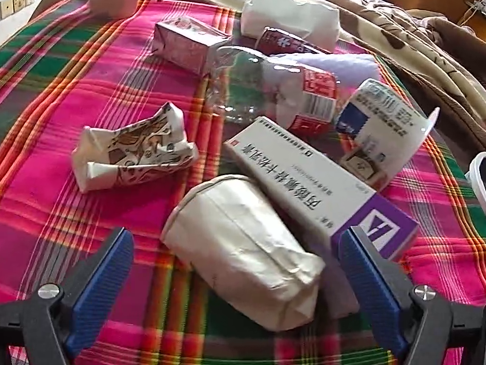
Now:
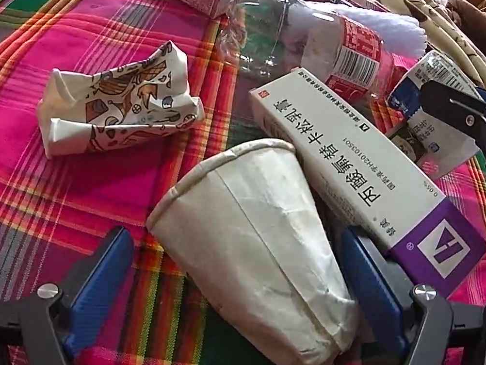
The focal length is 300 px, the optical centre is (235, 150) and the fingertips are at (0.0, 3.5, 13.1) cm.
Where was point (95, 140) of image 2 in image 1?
[120, 177]
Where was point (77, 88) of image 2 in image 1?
[103, 140]
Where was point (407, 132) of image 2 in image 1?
[361, 153]
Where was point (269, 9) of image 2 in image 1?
[243, 68]
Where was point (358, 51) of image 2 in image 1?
[316, 93]
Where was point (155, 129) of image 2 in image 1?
[163, 167]
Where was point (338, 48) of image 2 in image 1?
[300, 93]
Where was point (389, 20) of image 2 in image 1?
[346, 61]
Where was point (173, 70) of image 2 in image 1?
[173, 123]
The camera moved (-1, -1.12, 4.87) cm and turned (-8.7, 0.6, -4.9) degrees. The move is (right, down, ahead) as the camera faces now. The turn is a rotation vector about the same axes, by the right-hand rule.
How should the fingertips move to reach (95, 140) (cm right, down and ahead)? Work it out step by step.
In image 1: (120, 177)
Lens distortion: too large to triangulate
Depth by eye ≈ 11.4 cm
Right of the camera ≈ -5.8 cm
Down from the camera ≈ -0.4 cm
Offset = (right, down, depth) − fingertips = (-5.8, -0.4, 11.4) − (0.0, 3.5, 13.1) = (-5.8, -3.9, -1.7) cm
Would closing now pinch that exact spot? no
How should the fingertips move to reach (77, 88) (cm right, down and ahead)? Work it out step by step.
In image 1: (103, 140)
Lens distortion: too large to triangulate
Depth by eye ≈ 11.7 cm
Right of the camera ≈ -7.0 cm
Down from the camera ≈ -2.7 cm
Offset = (right, down, depth) − fingertips = (-7.0, -2.7, 11.7) − (0.0, 3.5, 13.1) = (-7.0, -6.2, -1.4) cm
Would closing now pinch that exact spot? no
